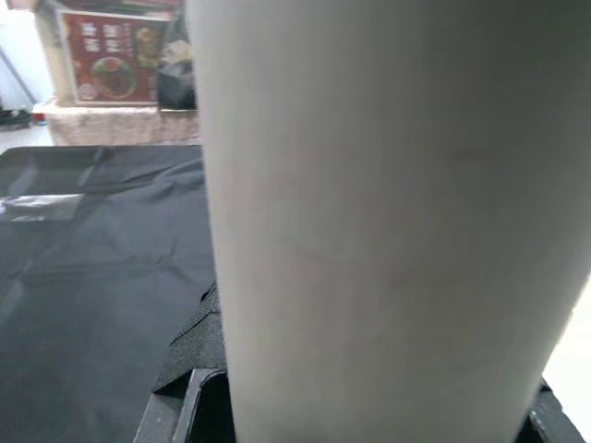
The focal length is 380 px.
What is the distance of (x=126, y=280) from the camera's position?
328mm

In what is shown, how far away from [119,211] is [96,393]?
0.242 metres

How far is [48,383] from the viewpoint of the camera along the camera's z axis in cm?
23.7

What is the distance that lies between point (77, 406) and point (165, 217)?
0.231 meters

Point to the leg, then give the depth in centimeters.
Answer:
[388,221], 4.0 centimeters

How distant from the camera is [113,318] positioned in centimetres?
28.8

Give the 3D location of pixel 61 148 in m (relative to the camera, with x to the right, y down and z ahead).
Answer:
(-0.379, -0.115, 0.604)

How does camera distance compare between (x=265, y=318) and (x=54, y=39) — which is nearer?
(x=265, y=318)

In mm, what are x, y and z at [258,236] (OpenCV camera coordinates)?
(-5, 2, 47)

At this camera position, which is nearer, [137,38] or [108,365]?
[108,365]

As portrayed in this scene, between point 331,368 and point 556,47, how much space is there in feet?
0.143

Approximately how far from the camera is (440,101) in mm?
35

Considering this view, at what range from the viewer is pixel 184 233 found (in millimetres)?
396

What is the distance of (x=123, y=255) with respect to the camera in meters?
0.358

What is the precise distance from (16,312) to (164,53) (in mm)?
715

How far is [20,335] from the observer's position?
26.9 centimetres

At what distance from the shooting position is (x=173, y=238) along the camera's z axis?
388 millimetres

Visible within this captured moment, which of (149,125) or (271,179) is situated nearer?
(271,179)
